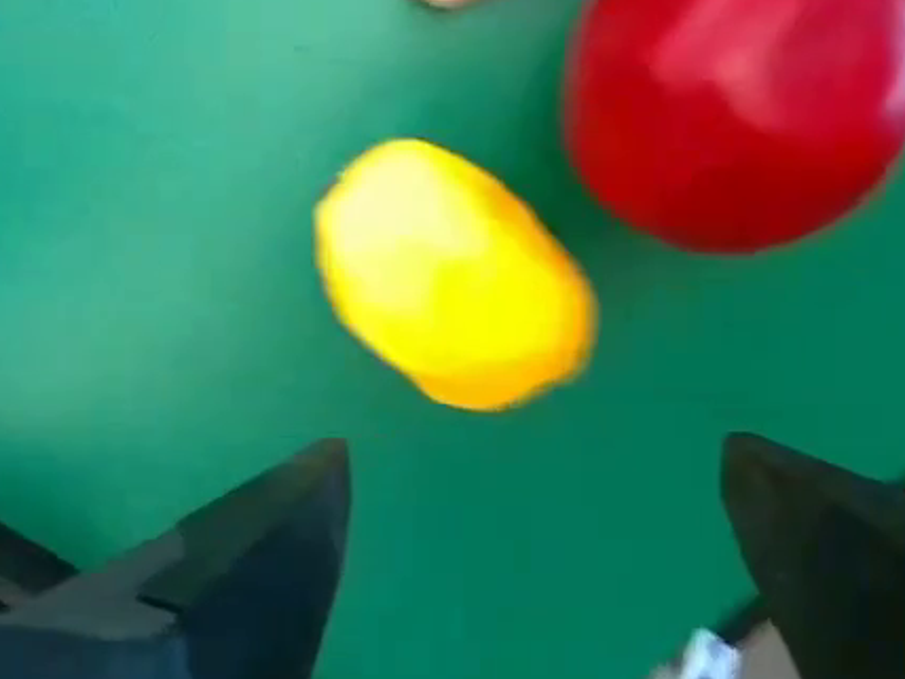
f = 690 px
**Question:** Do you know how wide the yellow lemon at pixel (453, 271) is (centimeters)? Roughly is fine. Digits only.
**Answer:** 5

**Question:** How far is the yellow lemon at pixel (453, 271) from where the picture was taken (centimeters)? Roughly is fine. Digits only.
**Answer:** 15

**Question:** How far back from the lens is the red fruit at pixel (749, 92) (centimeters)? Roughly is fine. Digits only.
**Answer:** 12

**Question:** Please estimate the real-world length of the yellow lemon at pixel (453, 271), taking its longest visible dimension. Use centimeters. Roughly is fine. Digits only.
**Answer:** 7

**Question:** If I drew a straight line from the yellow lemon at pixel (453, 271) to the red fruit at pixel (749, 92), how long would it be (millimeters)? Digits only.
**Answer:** 65

